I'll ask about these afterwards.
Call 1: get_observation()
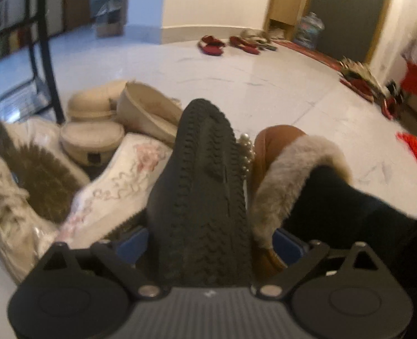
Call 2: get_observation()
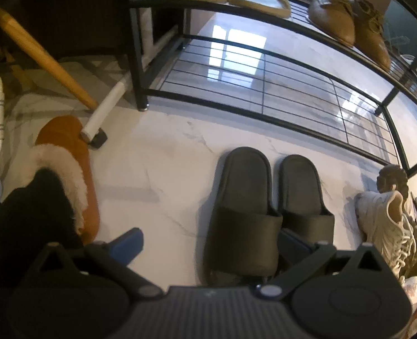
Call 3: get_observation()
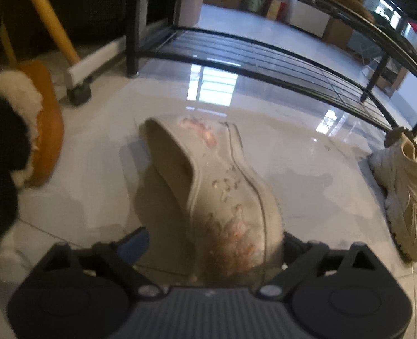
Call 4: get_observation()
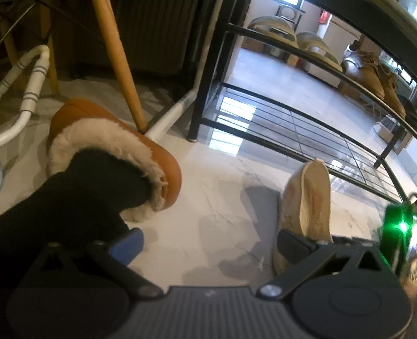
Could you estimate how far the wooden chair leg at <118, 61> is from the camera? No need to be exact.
30 cm
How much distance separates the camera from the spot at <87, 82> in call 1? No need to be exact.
53 cm
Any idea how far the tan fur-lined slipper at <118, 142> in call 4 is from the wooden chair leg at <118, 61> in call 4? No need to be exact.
18 cm
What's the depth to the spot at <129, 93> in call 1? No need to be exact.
30 cm
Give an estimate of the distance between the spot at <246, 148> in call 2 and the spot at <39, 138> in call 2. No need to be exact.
41 cm
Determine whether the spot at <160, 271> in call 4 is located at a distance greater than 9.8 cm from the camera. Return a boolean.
true
